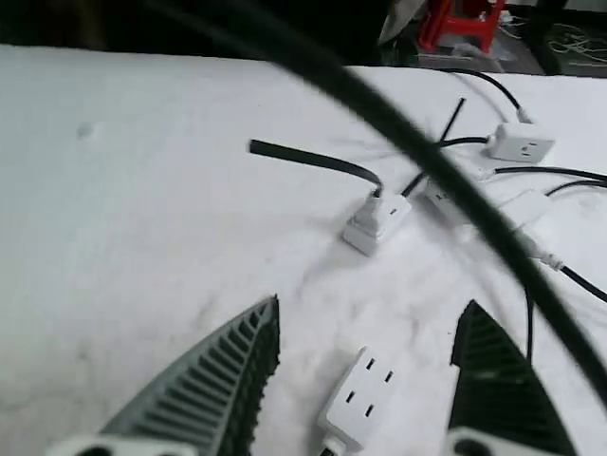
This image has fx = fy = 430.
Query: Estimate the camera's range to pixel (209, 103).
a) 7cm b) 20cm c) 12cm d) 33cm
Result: d
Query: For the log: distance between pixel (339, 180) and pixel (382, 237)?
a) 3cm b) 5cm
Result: b
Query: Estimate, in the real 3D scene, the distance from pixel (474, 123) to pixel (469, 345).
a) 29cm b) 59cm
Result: a
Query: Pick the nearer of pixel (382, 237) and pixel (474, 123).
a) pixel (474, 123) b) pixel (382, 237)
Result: b
